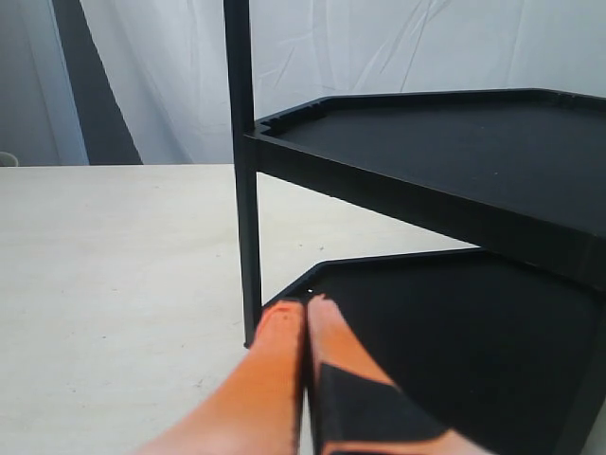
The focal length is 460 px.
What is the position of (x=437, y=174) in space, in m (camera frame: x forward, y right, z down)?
(0.246, 0.072, -0.017)

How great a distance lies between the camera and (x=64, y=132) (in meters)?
0.83

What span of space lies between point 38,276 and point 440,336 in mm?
373

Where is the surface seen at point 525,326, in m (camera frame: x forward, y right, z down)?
(0.398, 0.189, 0.101)

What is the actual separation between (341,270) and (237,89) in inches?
9.42

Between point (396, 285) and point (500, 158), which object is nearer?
point (500, 158)

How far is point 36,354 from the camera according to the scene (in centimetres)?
36.4

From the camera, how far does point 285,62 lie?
79.1cm

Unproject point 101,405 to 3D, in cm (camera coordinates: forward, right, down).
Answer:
(33.0, -14.0, 13.9)

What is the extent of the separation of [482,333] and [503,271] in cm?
10.6

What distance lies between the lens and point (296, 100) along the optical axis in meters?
0.82

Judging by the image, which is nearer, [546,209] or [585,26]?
[546,209]

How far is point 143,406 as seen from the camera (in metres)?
0.33

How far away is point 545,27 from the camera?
31.63 inches

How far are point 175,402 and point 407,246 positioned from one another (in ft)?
1.00

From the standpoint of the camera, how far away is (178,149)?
840 millimetres

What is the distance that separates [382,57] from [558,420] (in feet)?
2.05

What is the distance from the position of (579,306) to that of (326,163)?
1.053ft

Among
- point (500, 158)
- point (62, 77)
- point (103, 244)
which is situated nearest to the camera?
point (500, 158)

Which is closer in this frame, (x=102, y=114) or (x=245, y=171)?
(x=245, y=171)

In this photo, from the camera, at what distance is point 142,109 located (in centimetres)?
80.6

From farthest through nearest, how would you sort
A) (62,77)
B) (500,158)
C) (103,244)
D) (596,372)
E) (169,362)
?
(62,77), (103,244), (169,362), (500,158), (596,372)

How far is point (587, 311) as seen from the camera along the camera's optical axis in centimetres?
42.3
